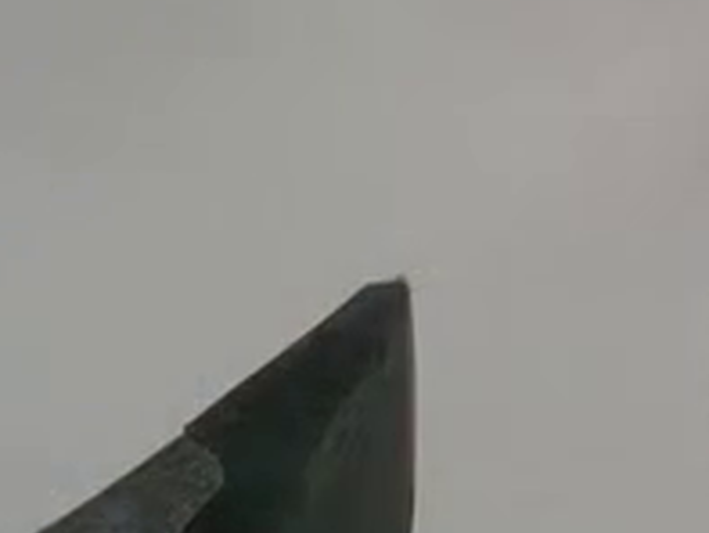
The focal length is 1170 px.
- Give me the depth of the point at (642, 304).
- 36.9 centimeters
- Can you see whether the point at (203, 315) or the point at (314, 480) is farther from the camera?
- the point at (203, 315)
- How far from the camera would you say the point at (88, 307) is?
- 29.8 centimeters
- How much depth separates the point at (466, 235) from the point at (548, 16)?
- 9.2 centimeters
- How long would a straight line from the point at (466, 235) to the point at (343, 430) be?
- 28.6 centimeters
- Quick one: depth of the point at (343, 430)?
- 7.7 centimeters
